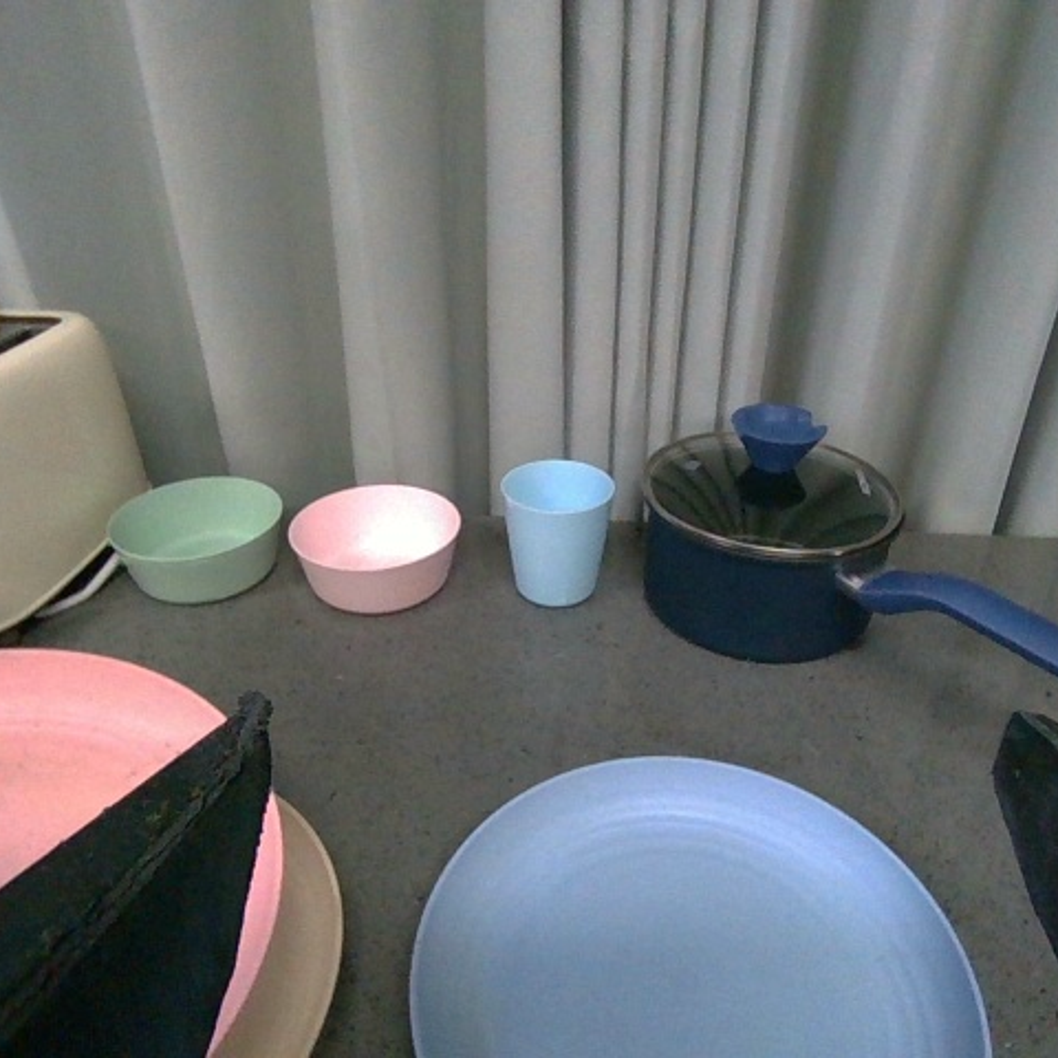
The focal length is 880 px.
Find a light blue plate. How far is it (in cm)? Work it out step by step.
Position in the image: (649, 904)
Edge pixels: (426, 908), (937, 908)
Apparent span = 937 - 426 = 511 px
Actual span ≈ 21.7 cm
Distance = focal length · actual span / apparent span = 880 · 21.7 / 511 = 37.4 cm
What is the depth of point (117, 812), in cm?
7.9
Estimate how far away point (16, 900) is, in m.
0.07
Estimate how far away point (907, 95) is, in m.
0.54
